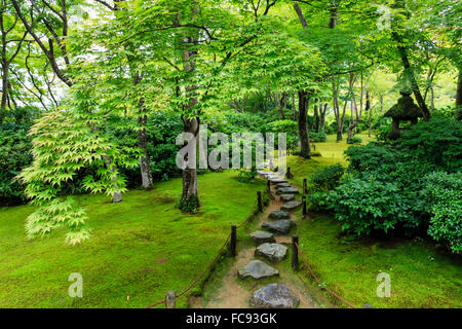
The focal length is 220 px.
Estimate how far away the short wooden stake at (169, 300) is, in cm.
310.1
